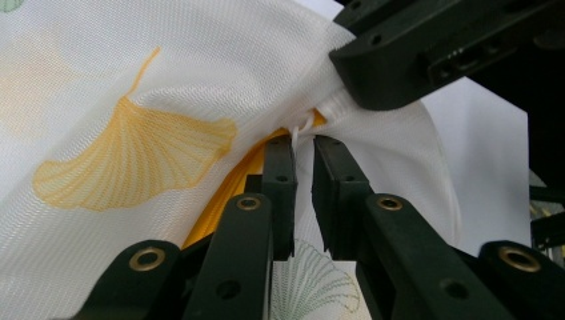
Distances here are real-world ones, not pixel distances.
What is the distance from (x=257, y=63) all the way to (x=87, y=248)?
0.260ft

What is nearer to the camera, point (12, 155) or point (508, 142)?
point (12, 155)

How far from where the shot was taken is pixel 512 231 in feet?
0.576

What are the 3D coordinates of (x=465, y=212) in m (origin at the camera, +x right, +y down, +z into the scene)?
(0.109, 0.031, 0.171)

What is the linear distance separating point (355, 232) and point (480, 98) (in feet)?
0.754

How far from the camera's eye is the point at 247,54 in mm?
84

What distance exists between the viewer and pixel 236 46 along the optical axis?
0.279 ft

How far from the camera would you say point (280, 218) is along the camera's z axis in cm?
6.5

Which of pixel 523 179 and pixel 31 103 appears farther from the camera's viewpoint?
pixel 523 179

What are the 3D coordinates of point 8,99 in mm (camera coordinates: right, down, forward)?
(-101, -23, 106)

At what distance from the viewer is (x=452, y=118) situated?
0.210m

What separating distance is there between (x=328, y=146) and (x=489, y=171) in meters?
0.171

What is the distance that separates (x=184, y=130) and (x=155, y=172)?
0.015 meters

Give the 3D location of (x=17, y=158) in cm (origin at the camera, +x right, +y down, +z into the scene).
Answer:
(-9.4, -0.1, 10.1)

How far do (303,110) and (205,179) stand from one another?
3.4cm

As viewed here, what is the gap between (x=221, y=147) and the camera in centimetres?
8.2

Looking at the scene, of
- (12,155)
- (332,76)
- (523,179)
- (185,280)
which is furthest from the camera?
(523,179)

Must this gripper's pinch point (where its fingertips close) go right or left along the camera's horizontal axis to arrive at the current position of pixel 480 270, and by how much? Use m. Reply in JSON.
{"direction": "right", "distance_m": 0.027}

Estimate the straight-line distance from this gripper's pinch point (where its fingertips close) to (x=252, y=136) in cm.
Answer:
3.6

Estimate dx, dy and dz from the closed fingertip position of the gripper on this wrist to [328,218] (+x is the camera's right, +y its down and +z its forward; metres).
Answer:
(0.001, 0.012, -0.044)

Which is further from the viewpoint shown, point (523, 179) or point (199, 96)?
point (523, 179)

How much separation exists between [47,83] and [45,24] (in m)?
0.021

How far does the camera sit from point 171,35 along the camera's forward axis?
0.306ft

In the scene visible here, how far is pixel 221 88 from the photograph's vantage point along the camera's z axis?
0.259 feet

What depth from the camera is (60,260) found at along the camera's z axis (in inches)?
3.60

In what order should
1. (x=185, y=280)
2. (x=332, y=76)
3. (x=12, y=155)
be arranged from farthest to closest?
(x=12, y=155)
(x=332, y=76)
(x=185, y=280)

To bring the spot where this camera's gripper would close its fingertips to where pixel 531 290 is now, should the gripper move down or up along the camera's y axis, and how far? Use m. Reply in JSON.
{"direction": "down", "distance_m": 0.019}
